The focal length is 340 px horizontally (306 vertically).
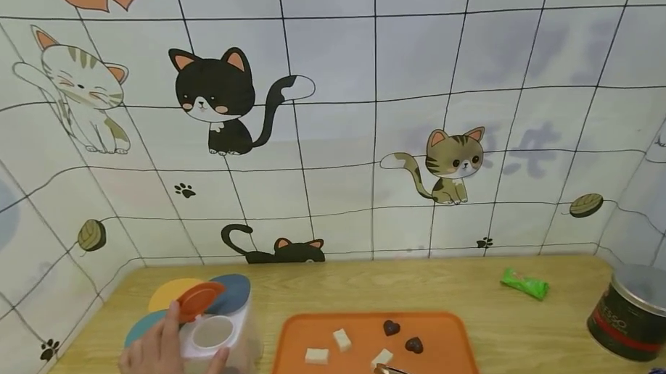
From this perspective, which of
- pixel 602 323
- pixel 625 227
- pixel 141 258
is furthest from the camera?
pixel 141 258

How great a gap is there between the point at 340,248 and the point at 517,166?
0.38 meters

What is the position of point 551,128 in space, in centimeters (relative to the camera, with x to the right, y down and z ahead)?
(37.5, -11.2, 56.6)

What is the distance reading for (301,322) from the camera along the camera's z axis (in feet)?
1.88

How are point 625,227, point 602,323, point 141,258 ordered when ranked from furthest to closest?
point 141,258 > point 625,227 > point 602,323

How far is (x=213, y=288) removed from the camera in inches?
16.70

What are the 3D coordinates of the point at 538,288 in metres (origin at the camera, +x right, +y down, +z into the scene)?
(0.379, 0.208, 0.595)

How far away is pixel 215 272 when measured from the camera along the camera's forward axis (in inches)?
29.50

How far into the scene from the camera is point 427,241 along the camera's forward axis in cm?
69.1

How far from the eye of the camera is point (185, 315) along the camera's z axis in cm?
41.2

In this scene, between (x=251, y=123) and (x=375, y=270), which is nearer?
(x=251, y=123)

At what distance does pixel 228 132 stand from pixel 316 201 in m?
0.19

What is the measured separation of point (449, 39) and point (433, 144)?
17.6cm

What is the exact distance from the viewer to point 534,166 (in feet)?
1.98

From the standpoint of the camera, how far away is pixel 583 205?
622 mm

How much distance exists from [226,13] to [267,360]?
1.753ft

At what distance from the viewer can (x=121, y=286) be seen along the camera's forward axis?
694mm

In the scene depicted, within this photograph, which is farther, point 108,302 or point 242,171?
point 108,302

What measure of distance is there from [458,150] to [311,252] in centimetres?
36.5

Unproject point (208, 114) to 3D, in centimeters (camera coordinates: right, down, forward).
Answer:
(-17.4, -11.3, 51.0)

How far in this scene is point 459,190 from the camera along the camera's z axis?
2.065 ft

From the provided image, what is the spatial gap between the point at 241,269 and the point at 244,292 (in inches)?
11.28

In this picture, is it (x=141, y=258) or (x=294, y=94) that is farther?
(x=141, y=258)
